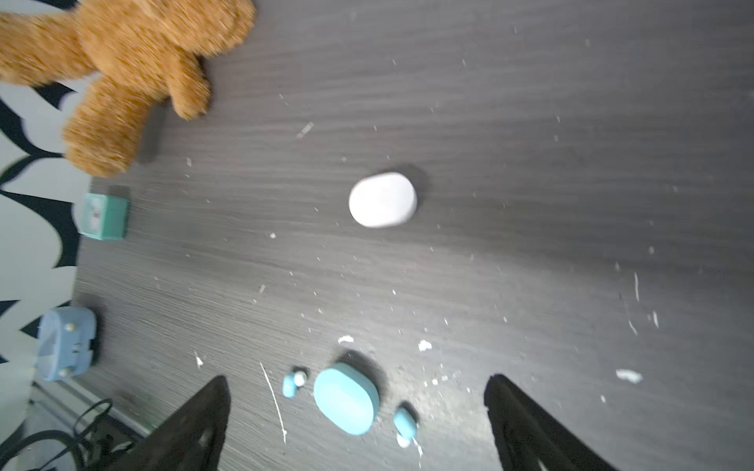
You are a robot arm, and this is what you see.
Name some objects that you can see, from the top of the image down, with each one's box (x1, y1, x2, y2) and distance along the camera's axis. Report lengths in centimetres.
1. brown teddy bear: [0, 0, 255, 177]; 32.3 cm
2. white oval object: [349, 172, 417, 228]; 22.6 cm
3. teal box: [79, 193, 129, 240]; 38.2 cm
4. light blue plastic device: [37, 307, 96, 381]; 37.0 cm
5. light blue oval object: [313, 363, 379, 435]; 22.6 cm
6. light blue oval object: [282, 371, 298, 398]; 26.2 cm
7. light blue oval object: [393, 407, 417, 440]; 21.8 cm

